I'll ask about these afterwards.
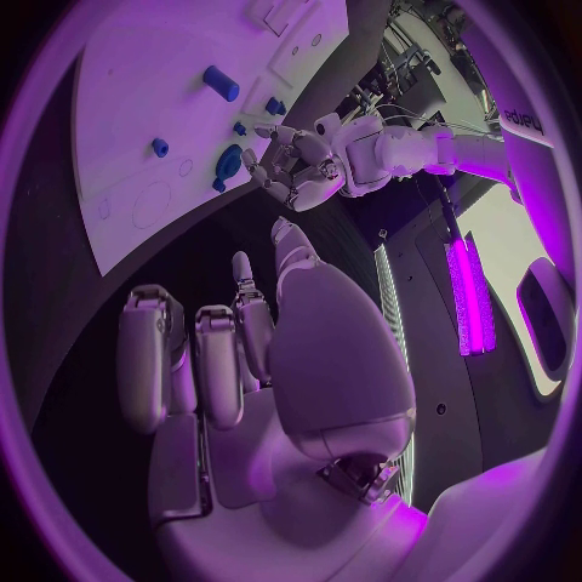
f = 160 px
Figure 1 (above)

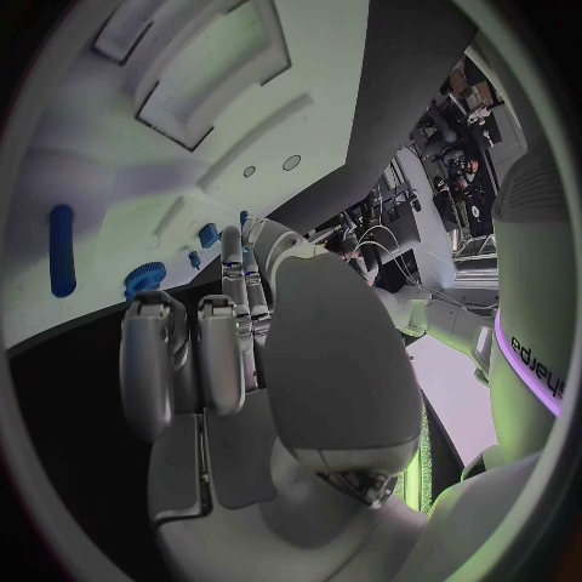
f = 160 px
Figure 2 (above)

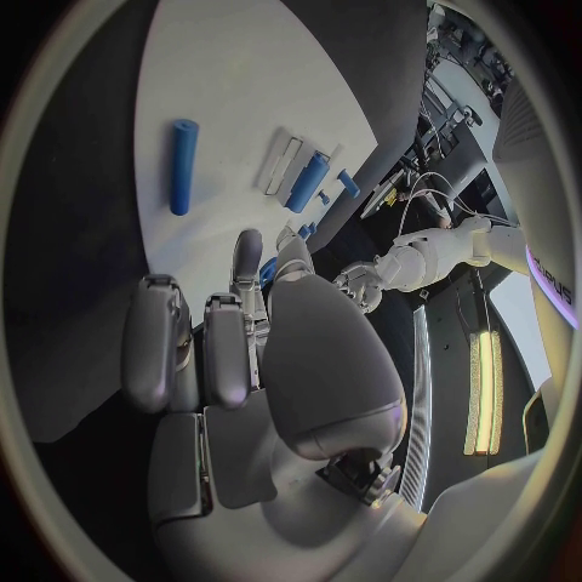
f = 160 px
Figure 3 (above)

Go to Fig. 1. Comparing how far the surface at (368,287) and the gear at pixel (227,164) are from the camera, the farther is the surface at (368,287).
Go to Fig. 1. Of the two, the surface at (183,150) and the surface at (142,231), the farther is the surface at (142,231).
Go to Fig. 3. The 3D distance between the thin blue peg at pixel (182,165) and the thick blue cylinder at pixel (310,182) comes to 0.129 metres.
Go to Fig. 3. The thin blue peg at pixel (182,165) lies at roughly 0.069 metres from the camera.
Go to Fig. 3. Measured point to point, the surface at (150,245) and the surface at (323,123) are 0.188 metres apart.
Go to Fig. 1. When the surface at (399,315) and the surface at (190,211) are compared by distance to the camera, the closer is the surface at (190,211).
